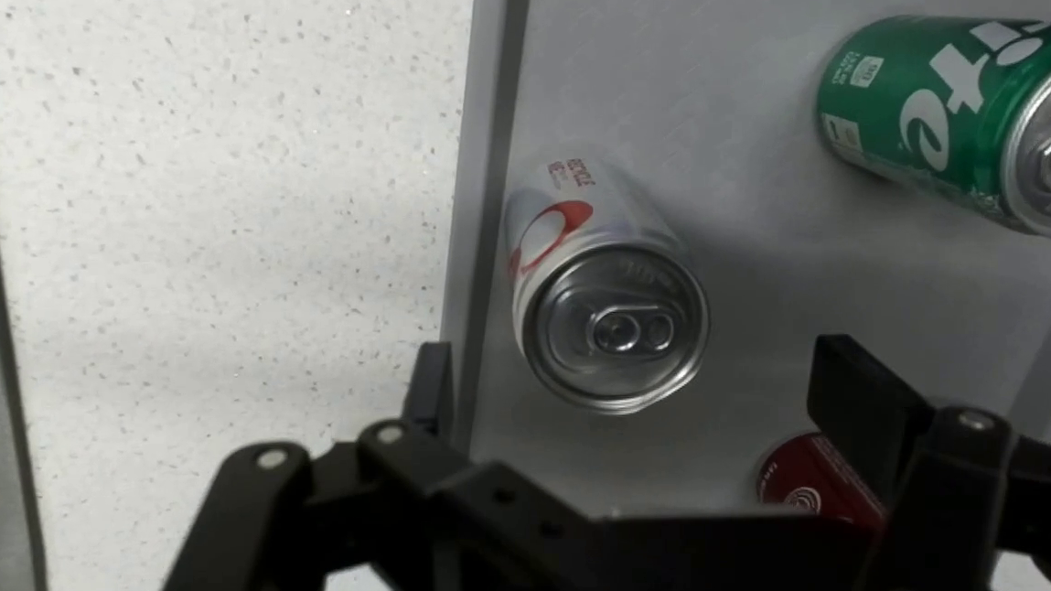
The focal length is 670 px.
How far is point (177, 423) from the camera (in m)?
0.314
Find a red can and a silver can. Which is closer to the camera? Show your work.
Red can: at (811, 477), depth ≈ 30.5 cm
Silver can: at (596, 220), depth ≈ 18.7 cm
Compare the depths: 18.7 < 30.5
Answer: silver can
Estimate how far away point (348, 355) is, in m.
0.305
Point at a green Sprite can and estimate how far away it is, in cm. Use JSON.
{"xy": [940, 106], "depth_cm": 19.4}
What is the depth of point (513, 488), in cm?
9.1
